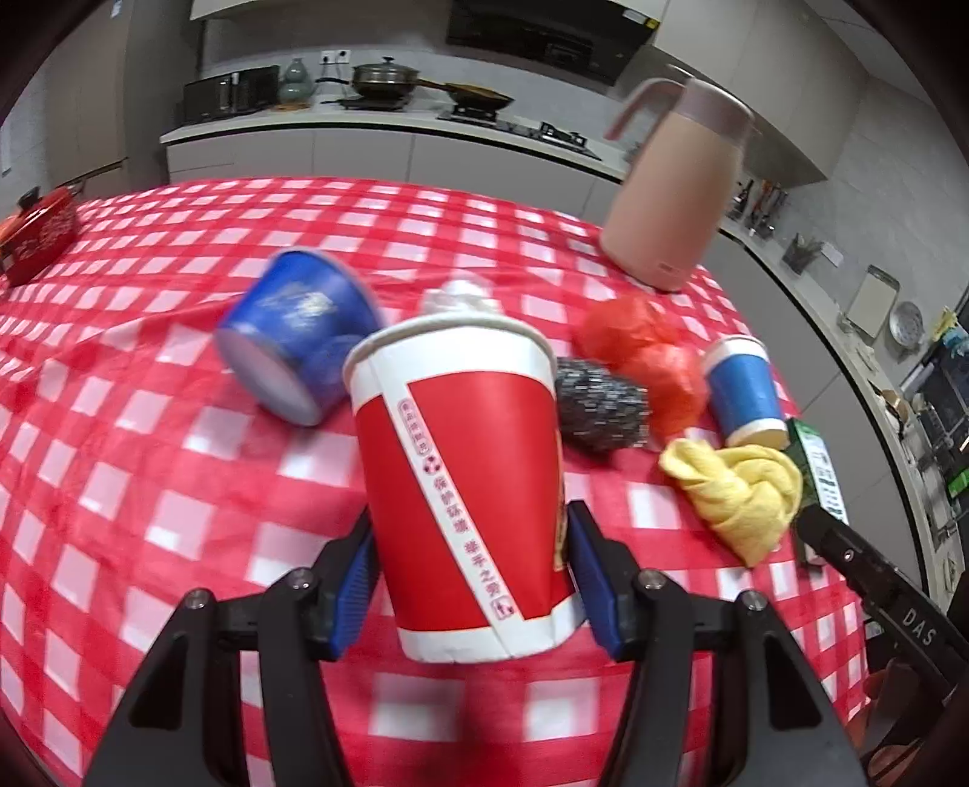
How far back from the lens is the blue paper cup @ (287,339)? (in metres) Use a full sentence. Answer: The distance between the lens and the blue paper cup @ (287,339) is 0.133 metres.
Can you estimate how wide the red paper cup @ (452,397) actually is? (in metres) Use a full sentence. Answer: From the image, the width of the red paper cup @ (452,397) is estimated at 0.055 metres.
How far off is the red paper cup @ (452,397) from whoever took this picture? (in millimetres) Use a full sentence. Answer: The range from the camera to the red paper cup @ (452,397) is 92 millimetres.
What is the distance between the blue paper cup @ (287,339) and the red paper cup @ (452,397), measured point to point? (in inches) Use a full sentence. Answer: The distance from the blue paper cup @ (287,339) to the red paper cup @ (452,397) is 3.3 inches.
